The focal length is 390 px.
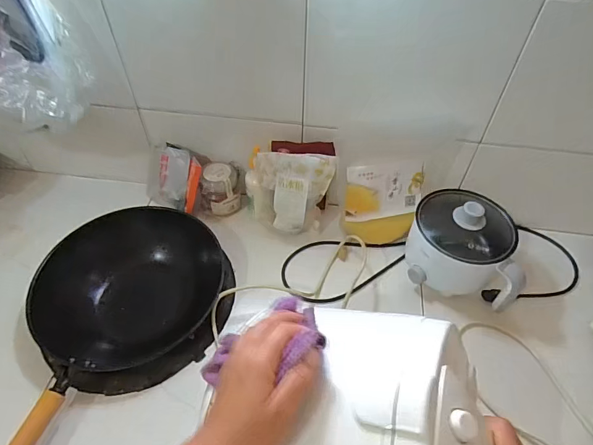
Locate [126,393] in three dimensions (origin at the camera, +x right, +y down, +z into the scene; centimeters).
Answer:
(-27.4, 27.5, 63.0)

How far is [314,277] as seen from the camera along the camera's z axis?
758mm

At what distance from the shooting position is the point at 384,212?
2.577 feet

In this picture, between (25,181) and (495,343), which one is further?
(25,181)

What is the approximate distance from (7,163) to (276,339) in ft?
3.012

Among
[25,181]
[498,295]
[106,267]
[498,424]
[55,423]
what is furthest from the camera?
[25,181]

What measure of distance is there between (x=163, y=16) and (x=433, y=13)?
16.82 inches

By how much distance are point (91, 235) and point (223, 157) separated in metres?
0.321

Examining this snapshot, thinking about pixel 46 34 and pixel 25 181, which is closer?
pixel 46 34

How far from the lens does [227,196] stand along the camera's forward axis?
0.824 metres

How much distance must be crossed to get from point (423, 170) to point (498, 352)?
0.353 meters

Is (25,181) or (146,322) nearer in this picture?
(146,322)

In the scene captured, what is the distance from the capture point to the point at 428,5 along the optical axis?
0.583 m

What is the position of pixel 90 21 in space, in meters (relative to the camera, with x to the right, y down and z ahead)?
(-0.343, -0.335, 0.651)

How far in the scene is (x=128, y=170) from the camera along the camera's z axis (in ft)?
2.994

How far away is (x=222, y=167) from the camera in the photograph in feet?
2.721

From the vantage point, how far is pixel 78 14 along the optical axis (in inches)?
25.40

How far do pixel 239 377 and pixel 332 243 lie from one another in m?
0.515

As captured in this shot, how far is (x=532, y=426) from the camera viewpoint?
1.995ft

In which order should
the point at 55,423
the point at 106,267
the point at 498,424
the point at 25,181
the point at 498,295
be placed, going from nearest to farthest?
1. the point at 498,424
2. the point at 55,423
3. the point at 498,295
4. the point at 106,267
5. the point at 25,181

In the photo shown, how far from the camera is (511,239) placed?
677 mm

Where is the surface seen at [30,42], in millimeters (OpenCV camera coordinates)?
(-409, -276, 602)

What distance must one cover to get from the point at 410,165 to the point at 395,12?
261mm
